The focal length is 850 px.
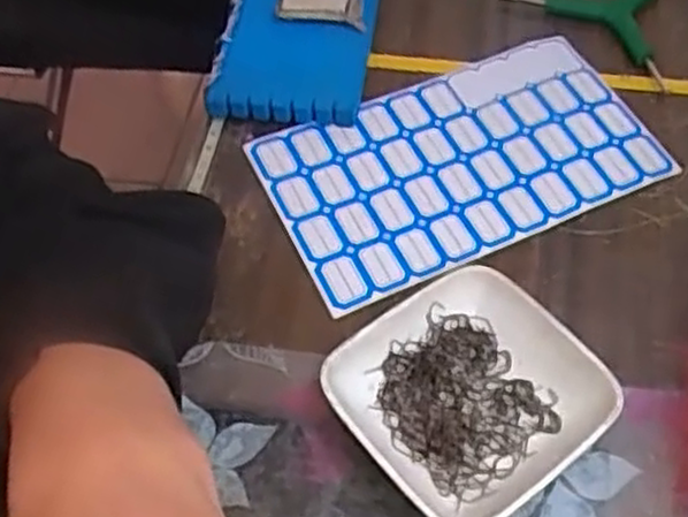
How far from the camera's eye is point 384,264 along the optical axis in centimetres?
41.0

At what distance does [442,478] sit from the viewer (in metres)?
0.338

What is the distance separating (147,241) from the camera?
0.351 metres

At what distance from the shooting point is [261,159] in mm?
454

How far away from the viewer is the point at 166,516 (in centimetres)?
22.1

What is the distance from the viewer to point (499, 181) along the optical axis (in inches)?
17.21

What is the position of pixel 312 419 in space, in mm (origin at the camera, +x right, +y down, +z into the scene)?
(-13, 68, 364)

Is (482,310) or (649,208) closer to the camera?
(482,310)

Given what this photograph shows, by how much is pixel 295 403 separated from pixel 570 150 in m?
0.198

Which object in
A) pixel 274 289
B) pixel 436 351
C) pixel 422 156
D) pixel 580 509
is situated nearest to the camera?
pixel 580 509

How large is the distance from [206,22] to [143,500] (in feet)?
2.334

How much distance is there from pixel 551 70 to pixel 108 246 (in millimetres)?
270

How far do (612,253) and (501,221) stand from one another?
0.058 metres

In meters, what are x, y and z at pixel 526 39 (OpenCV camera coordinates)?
(0.109, -0.131, 0.498)

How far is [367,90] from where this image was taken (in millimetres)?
492

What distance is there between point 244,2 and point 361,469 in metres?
0.288

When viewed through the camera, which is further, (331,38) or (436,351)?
(331,38)

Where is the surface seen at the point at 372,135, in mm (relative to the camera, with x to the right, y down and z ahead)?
(16, -67, 461)

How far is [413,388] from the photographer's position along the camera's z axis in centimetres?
36.3

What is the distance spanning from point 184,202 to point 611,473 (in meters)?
0.216

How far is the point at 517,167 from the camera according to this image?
0.441 metres

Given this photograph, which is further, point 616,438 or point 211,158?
point 211,158

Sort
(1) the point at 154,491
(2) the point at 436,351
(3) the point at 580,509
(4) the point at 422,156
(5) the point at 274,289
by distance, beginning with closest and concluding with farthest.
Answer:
(1) the point at 154,491 < (3) the point at 580,509 < (2) the point at 436,351 < (5) the point at 274,289 < (4) the point at 422,156
